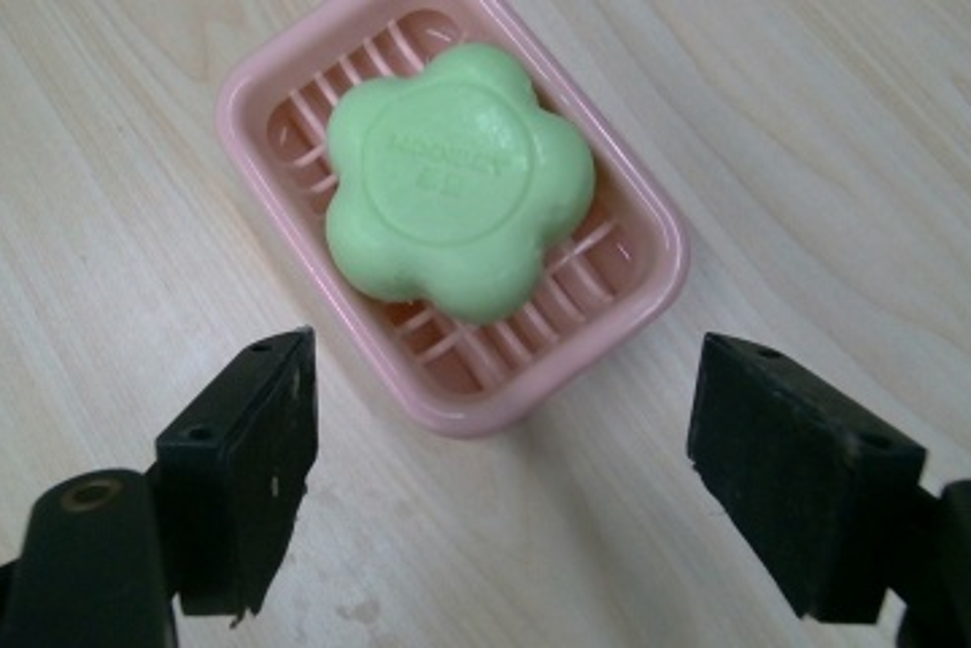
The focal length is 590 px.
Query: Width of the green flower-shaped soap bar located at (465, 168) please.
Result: 5.8 centimeters
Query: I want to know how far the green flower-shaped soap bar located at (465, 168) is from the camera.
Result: 13.1 centimeters
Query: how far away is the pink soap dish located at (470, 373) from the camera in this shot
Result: 16.2 centimeters
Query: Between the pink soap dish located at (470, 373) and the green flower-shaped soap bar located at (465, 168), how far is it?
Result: 5.8 centimeters
